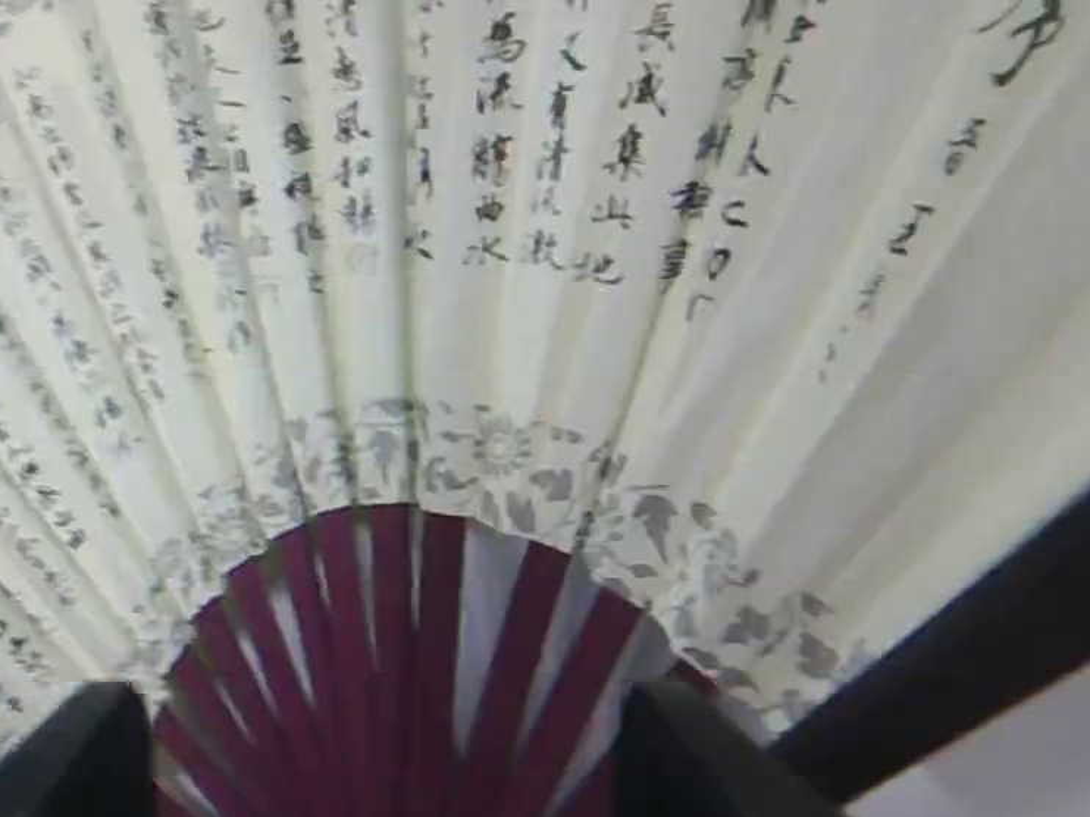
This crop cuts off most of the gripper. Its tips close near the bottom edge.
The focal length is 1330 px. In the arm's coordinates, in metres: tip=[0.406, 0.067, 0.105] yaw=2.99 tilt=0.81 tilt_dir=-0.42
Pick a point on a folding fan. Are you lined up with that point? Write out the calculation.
Folding fan: pixel (485, 365)
Spot straight below the gripper: (853, 605)
Gap right in the picture ≈ -0.071 m
Gap up in the picture ≈ 0.029 m
Picture right, in the arm's axes = (cos(yaw), sin(yaw)) = (cos(2.99), sin(2.99)) = (-0.989, 0.151)
Picture up, in the arm's axes = (-sin(yaw), cos(yaw)) = (-0.151, -0.989)
Move = gap right · picture right + gap up · picture up = -0.071 · (-0.989, 0.151) + 0.029 · (-0.151, -0.989) = (0.066, -0.039) m
Goal = tip + move = (0.406, 0.067) + (0.066, -0.039) = (0.472, 0.028) m
Distance to move = √(0.066² + (-0.039)²) = 0.077 m
Lined up (within 0.02 m)? 0.077 ≥ 0.02, so no
